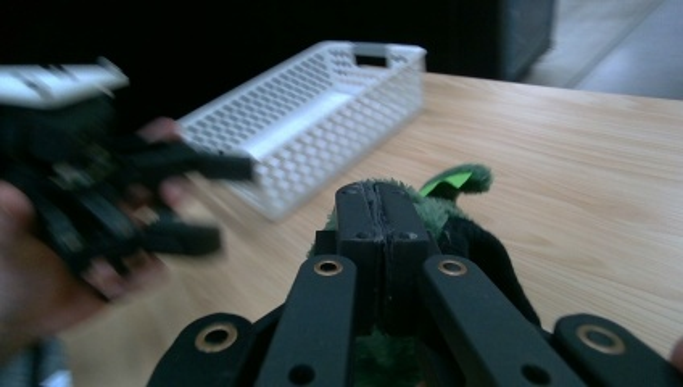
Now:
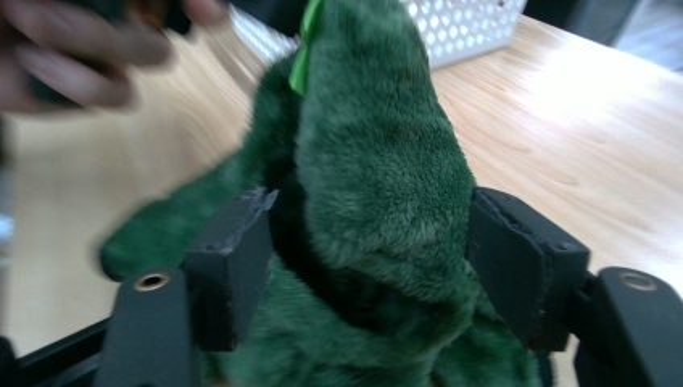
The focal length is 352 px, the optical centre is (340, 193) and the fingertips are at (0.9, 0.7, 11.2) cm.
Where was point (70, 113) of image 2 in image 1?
[108, 309]
